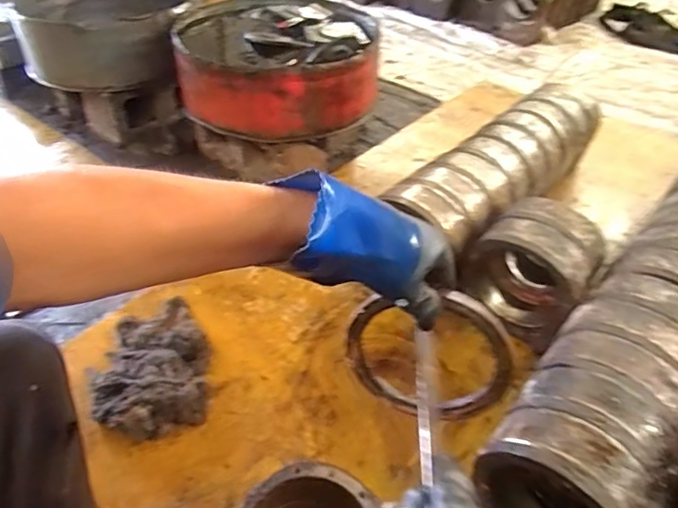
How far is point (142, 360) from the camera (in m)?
1.01
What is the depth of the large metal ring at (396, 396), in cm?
52.7
